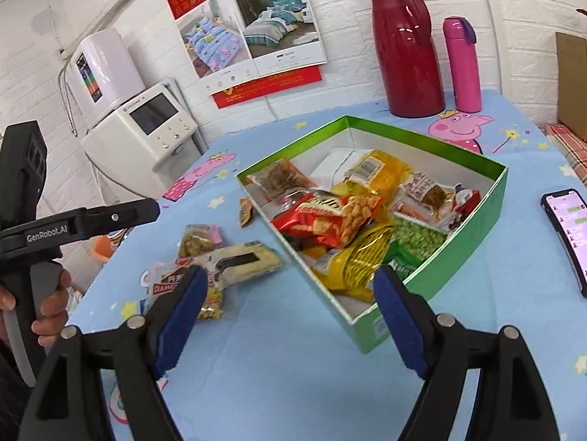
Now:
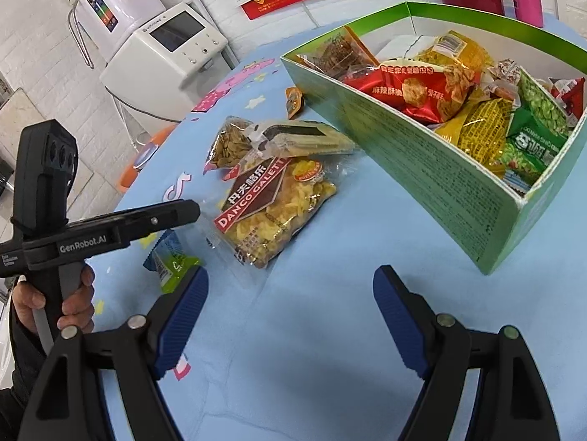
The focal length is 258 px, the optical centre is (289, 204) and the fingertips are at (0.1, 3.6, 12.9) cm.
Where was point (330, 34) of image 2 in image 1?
[274, 157]
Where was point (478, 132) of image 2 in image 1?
[364, 257]
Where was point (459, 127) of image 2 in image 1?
[348, 256]
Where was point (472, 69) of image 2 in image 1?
[379, 195]
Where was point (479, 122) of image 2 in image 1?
[366, 249]
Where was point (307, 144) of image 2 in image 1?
[245, 272]
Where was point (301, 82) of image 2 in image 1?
[249, 200]
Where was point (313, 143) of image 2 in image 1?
[249, 270]
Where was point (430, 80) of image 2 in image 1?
[333, 218]
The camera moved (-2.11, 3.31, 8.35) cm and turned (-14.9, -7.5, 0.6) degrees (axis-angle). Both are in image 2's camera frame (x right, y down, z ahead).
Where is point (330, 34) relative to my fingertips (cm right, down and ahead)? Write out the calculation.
In image 1: (274, 157)
Lens distortion: too large to triangulate
Estimated depth ≈ 24.2 cm
Right of the camera ≈ 4.7 cm
Down from the camera ≈ -19.1 cm
Offset = (right, down, depth) - fingertips = (4.7, -19.1, 24.2) - (0.1, 3.6, 12.9) = (4.6, -22.7, 11.3) cm
Between the fingers? no
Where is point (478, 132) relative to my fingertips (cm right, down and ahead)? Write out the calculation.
In image 1: (364, 257)
Lens distortion: too large to triangulate
Estimated depth ≈ 11.2 cm
Right of the camera ≈ 10.6 cm
Down from the camera ≈ -4.0 cm
Offset = (right, down, depth) - fingertips = (10.6, -4.0, 11.2) - (0.1, 3.6, 12.9) = (10.5, -7.6, -1.7) cm
Between the fingers? no
